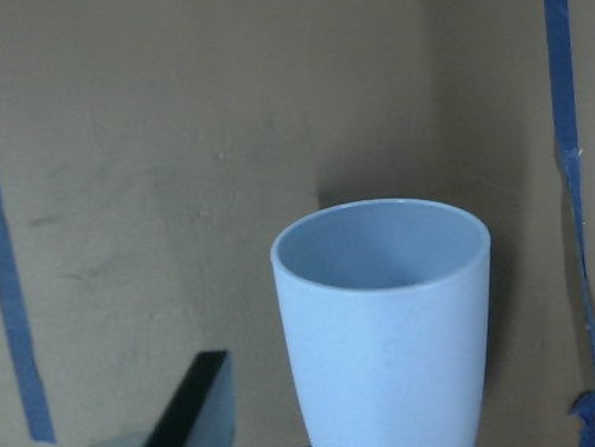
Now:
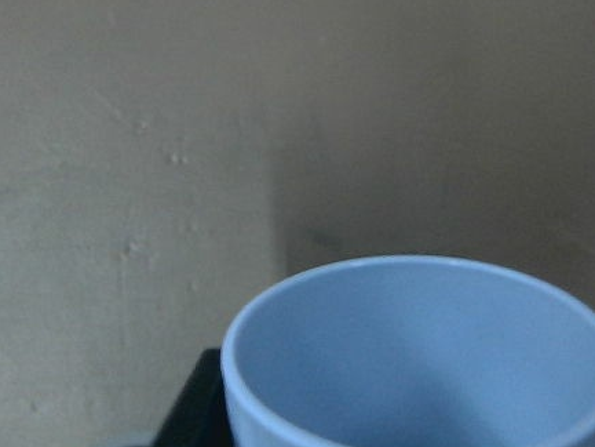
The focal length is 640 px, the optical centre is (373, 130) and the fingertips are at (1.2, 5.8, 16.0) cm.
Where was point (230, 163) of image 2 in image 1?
[256, 155]
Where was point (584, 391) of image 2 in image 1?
[467, 252]
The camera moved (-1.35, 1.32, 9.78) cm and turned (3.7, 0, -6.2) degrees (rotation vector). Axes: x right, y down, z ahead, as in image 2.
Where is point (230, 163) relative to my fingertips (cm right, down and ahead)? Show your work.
In image 1: (256, 155)
Lens distortion: small
Corrected for the turn = (256, 155) rotated by (-3.7, 0, 6.2) degrees = (251, 184)
Disparity in x = 251 − 230 = 21 px
Pixels from centre = 251 − 373 = -122 px
Depth = (focal length × move right − pixels from centre × move ahead) ÷ disparity = (640 × (-1.35) − (-122) × 9.78) ÷ 21 = (-864 − (-1193.16)) ÷ 21 = 329.16 ÷ 21 = 15.7 cm
Right of the camera = (x − centre x) × depth ÷ focal length = (230 − 373) × 15.7 ÷ 640 = -3.5 cm
Down from the camera = (y − centre y) × depth ÷ focal length = (163 − 130) × 15.7 ÷ 640 = 0.8 cm
From the fingertips = (right, down, depth) − fingertips = (-3.5, 0.8, 15.7) − (1.2, 5.8, 16.0) = (-4.7, -5.0, -0.3) cm
Between the fingers? no
